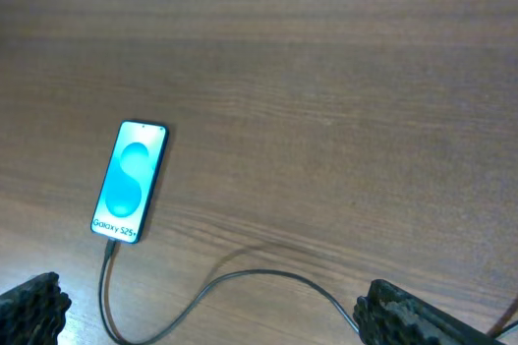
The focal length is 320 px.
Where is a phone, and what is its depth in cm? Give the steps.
Position in the image: (118, 219)
Opposite edges: (113, 237), (146, 123)
Size in the image = sqrt((146 - 113)**2 + (237 - 123)**2) = 119 px
Physical size ~ 15.8 cm
Depth = focal length * physical size / size in the image = 320 * 15.8 / 119 = 42.5 cm
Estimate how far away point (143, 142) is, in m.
0.431
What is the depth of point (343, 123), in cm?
36.7
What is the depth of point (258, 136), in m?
0.394
